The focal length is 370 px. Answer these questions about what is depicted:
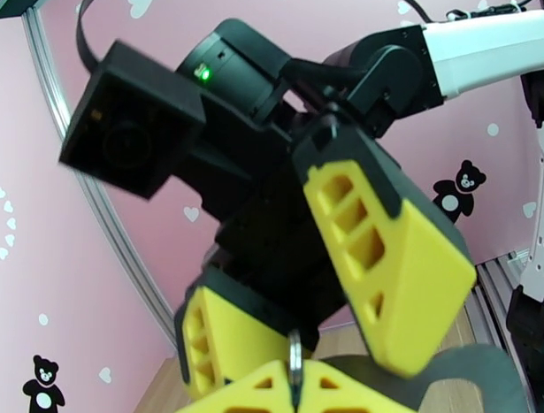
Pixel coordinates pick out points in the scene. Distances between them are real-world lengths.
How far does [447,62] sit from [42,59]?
926mm

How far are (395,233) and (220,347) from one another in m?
0.074

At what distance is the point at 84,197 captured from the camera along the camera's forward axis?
0.820 metres

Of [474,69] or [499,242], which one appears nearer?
[474,69]

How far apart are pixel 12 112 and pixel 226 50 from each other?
75.7 centimetres

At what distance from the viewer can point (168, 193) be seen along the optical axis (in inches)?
31.15

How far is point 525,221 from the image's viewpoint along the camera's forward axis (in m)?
0.609

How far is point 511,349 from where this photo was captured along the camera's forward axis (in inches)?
17.09

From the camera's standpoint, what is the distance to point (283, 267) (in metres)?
0.155

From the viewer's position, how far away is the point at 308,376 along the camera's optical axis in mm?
81

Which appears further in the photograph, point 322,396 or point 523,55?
point 523,55

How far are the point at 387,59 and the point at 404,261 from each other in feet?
0.466

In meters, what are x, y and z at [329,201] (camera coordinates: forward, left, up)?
(0.117, -0.018, 0.002)

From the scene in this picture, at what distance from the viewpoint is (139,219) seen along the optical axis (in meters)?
0.835

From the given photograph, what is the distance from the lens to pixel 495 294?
0.562 metres

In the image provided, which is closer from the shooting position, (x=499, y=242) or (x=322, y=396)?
(x=322, y=396)

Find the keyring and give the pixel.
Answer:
[295, 355]

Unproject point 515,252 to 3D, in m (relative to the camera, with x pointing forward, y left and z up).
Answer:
(0.630, -0.492, -0.098)
